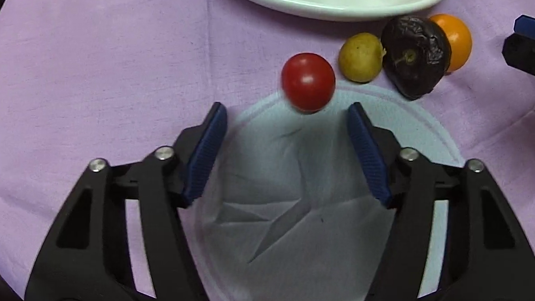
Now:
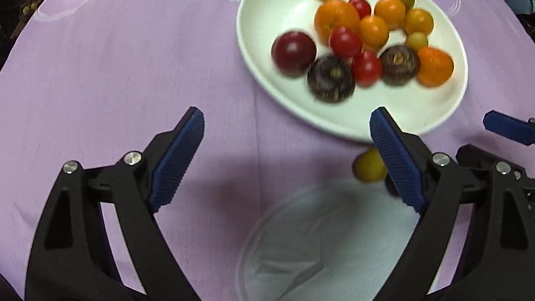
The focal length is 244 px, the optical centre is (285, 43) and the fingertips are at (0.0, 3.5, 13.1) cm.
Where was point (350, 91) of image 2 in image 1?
out of view
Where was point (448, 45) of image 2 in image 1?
out of view
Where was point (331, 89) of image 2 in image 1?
out of view
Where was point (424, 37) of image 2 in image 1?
out of view
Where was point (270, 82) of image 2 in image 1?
out of view
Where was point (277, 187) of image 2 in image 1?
[235, 96]
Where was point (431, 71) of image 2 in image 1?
out of view
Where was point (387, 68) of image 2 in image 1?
out of view
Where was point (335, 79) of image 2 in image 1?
out of view
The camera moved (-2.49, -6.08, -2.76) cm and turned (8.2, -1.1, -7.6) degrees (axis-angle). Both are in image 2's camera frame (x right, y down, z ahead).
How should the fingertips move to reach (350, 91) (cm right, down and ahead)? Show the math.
Same point in image 1: out of view, so can't triangulate
Depth by eye ≈ 19.5 cm
Right of the camera ≈ 5.4 cm
Down from the camera ≈ 4.0 cm
Offset = (right, down, depth) − fingertips = (5.4, 4.0, 19.5) − (0.0, 3.5, 13.1) = (5.4, 0.5, 6.4) cm
Between the fingers? no
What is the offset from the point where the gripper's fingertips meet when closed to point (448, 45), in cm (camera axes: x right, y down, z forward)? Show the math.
Same point in image 1: out of view, so can't triangulate
Depth by eye ≈ 24.2 cm
Right of the camera ≈ 19.3 cm
Down from the camera ≈ 0.2 cm
Offset = (right, down, depth) − fingertips = (19.3, 0.2, 24.2) − (0.0, 3.5, 13.1) = (19.3, -3.3, 11.1) cm
Between the fingers? no
